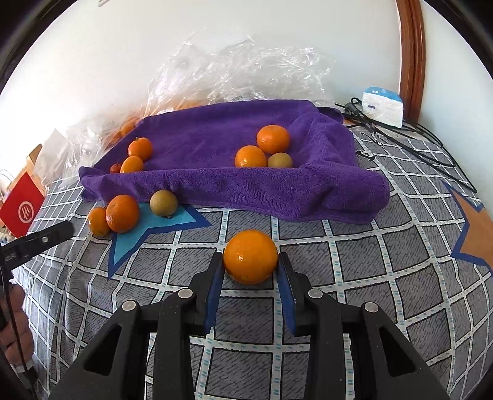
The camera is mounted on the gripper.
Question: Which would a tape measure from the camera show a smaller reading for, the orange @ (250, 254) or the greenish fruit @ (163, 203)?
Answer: the orange

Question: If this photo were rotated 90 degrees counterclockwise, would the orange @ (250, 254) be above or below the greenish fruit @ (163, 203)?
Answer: above

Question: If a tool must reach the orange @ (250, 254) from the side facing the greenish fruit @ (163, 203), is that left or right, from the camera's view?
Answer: left

